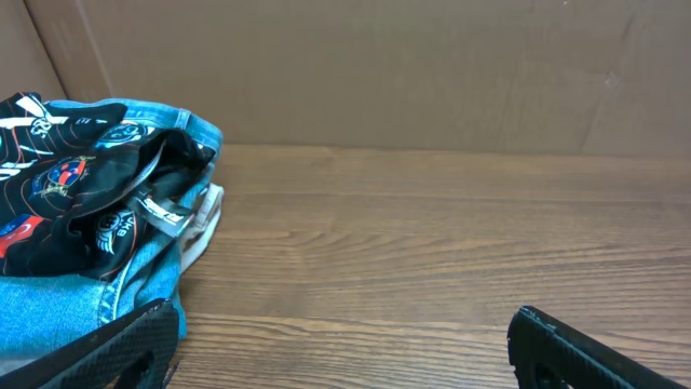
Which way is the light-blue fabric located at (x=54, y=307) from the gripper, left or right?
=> left
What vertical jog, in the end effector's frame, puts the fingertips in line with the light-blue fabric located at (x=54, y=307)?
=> down by 3.4 inches
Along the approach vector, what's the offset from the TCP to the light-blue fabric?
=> approximately 3.6 inches
